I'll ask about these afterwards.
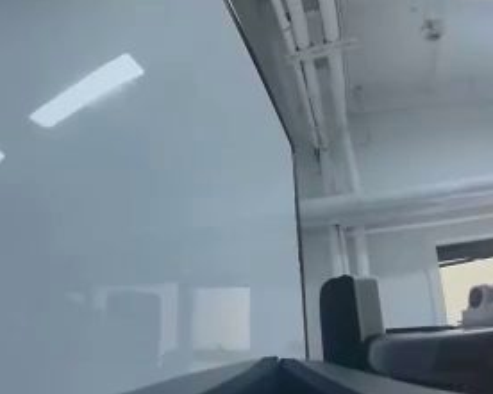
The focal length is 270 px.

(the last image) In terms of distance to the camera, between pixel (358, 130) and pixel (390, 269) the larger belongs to pixel (358, 130).
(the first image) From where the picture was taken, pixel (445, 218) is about 6 feet away.
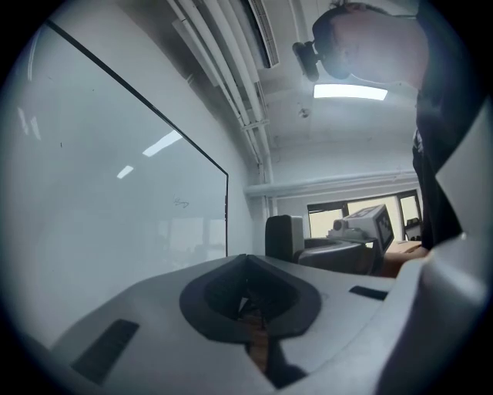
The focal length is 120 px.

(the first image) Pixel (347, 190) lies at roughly 6 feet from the camera.
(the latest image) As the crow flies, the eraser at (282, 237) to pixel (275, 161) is 8 feet.
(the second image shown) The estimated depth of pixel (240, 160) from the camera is 7 feet.
